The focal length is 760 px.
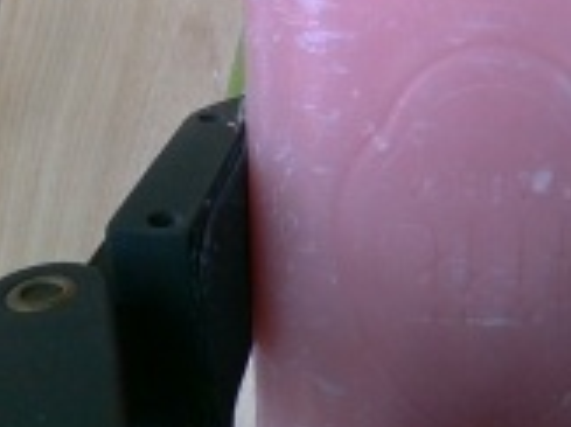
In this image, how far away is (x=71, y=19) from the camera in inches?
7.27

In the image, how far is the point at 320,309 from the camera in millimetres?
83

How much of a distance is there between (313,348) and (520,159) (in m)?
0.030

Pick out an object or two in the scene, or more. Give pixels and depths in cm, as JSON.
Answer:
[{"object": "soap", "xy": [492, 197], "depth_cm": 7.4}]

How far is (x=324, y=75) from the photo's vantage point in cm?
7.6

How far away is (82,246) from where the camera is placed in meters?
0.193

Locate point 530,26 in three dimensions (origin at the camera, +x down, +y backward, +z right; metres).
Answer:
(-0.018, -0.069, 0.023)

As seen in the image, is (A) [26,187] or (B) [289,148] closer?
(B) [289,148]

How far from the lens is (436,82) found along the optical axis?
7.2 centimetres

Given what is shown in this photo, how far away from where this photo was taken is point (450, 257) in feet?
0.252

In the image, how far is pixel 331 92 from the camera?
0.249ft

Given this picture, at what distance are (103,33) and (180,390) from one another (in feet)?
0.410

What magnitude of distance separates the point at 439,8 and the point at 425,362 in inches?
1.45

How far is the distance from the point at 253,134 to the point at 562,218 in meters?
0.034

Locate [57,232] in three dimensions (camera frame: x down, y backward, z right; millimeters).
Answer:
(4, -195, -54)

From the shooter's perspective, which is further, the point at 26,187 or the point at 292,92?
the point at 26,187

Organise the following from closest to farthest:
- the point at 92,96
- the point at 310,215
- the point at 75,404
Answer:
the point at 75,404 < the point at 310,215 < the point at 92,96

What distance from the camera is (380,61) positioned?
7.4 centimetres
